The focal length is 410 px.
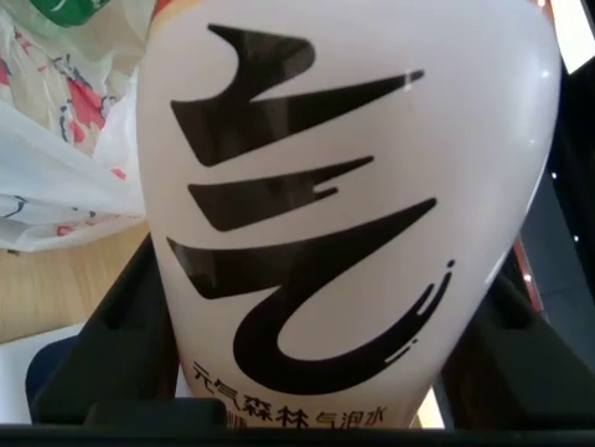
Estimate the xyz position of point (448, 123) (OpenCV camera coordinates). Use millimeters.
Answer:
(19, -13, 54)

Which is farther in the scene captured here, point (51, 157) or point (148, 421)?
point (51, 157)

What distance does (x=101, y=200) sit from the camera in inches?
7.99

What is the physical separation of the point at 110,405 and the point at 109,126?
27.7cm

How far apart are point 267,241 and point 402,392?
0.141 feet

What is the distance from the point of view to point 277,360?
0.234ft

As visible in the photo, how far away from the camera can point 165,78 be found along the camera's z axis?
5.6 centimetres

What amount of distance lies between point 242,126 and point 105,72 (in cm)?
30.5

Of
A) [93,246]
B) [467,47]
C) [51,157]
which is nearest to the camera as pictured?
[467,47]

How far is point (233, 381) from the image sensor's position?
7.6cm

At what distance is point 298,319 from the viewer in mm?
67

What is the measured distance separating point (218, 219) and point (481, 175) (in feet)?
0.124

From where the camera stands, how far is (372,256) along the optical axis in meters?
0.062

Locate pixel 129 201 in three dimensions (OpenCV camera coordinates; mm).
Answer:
(-93, -12, 220)

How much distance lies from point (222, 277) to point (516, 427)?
0.174 feet

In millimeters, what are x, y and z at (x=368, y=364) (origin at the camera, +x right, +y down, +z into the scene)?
(12, 25, 72)

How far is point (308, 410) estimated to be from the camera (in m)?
0.077

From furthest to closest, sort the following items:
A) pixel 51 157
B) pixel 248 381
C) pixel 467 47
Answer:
pixel 51 157
pixel 248 381
pixel 467 47

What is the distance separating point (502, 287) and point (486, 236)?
0.033 m

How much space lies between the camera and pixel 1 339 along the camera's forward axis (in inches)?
6.69

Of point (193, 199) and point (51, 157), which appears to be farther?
point (51, 157)

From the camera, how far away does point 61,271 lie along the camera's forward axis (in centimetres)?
21.4

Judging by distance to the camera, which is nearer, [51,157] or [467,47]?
[467,47]
